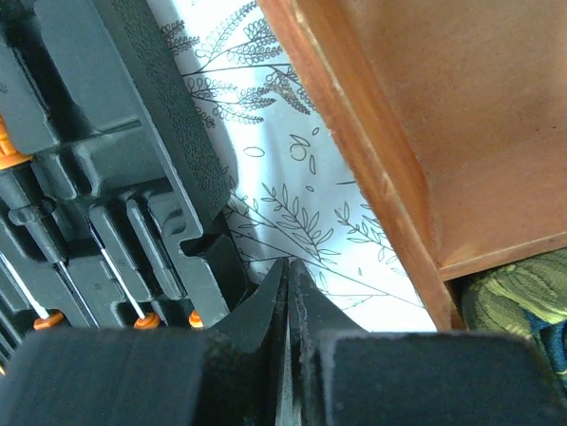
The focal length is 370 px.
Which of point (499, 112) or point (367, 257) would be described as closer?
point (499, 112)

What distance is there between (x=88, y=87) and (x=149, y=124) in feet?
0.078

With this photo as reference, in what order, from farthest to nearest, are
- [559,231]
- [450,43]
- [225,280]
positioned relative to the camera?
[225,280] → [450,43] → [559,231]

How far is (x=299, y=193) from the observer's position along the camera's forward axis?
0.135 meters

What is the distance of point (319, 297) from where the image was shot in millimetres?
99

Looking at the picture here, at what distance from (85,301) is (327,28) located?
15.1 centimetres

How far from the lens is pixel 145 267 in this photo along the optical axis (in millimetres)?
144

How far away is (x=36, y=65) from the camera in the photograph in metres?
0.119

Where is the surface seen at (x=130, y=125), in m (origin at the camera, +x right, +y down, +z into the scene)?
(-0.049, -0.028, 0.121)

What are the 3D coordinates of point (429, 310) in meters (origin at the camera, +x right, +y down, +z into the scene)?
(0.033, 0.022, 0.084)

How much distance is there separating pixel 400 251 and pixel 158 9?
0.352 ft

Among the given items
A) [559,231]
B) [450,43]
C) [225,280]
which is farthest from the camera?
[225,280]

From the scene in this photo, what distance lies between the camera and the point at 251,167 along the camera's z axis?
0.448 ft

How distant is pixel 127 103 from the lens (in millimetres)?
110

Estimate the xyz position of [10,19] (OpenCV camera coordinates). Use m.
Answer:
(-0.086, -0.061, 0.118)

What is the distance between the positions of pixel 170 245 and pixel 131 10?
0.242ft

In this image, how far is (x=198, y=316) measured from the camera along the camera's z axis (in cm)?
14.6

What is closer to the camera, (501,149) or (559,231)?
(559,231)

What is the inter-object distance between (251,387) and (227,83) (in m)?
0.102

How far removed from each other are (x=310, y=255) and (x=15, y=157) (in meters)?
0.115

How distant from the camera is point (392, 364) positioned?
31mm

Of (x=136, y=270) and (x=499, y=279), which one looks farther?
(x=136, y=270)

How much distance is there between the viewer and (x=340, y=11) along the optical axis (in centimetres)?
9.7
